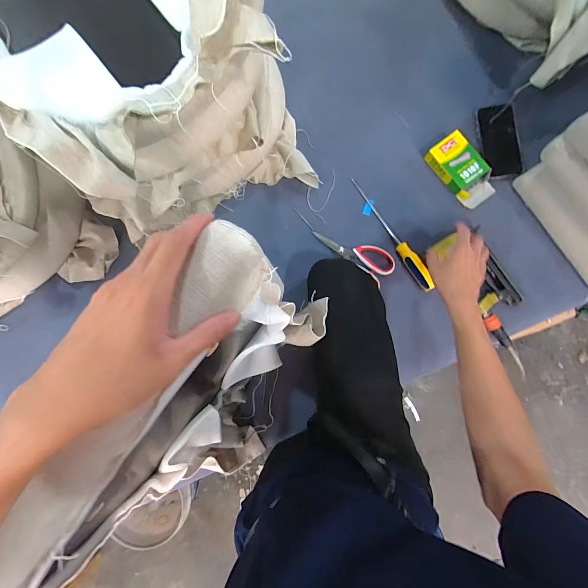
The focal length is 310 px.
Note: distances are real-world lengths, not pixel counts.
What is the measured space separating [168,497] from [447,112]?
1625 millimetres

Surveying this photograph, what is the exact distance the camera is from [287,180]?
70.0cm

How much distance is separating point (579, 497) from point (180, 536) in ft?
5.578

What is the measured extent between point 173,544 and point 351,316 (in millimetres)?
1516

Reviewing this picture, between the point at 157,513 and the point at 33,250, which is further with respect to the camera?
the point at 157,513

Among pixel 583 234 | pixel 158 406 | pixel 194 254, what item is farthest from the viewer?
pixel 583 234

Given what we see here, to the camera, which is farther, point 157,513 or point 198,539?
point 198,539

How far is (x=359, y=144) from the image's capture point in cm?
75.7

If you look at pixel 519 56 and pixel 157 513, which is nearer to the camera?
pixel 519 56

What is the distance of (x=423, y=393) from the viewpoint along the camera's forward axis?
1.332 meters

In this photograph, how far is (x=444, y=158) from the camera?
0.657 meters

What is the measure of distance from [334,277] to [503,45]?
2.226ft

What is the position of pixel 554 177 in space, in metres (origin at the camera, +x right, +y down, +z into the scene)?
(0.511, -0.228, 0.602)

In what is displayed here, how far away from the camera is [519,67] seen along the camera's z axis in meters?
0.674

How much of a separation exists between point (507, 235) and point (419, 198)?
0.668 feet

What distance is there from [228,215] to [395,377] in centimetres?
49.2

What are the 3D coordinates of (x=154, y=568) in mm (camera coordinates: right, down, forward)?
(-620, 1221, 1365)

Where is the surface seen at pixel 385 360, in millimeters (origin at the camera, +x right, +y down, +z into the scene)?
(161, 118, 543)

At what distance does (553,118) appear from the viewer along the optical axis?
71.4cm

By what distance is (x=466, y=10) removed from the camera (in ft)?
2.360

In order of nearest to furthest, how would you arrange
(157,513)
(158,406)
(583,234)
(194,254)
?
(194,254) → (158,406) → (583,234) → (157,513)

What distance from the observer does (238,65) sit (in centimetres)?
43.8

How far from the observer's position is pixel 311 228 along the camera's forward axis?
69.3 centimetres
